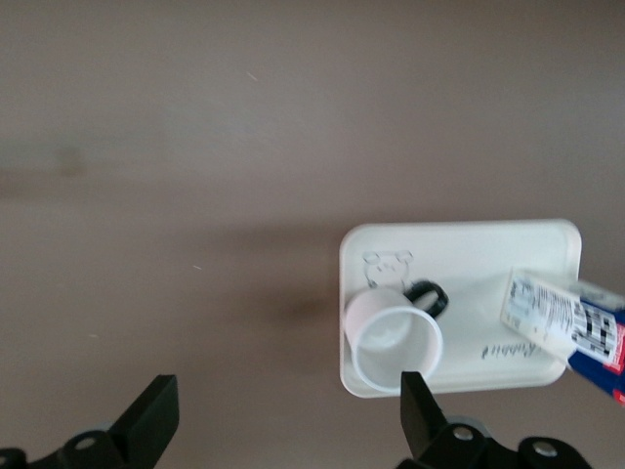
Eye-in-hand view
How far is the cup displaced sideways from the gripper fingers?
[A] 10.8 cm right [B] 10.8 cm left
A

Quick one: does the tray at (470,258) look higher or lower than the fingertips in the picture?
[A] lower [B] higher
B

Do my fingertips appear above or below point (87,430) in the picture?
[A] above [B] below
A

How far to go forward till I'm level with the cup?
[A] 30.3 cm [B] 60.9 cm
A

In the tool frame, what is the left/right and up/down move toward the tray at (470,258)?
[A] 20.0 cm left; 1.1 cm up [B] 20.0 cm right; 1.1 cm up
B

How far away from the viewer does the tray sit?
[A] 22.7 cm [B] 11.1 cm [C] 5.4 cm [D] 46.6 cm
D

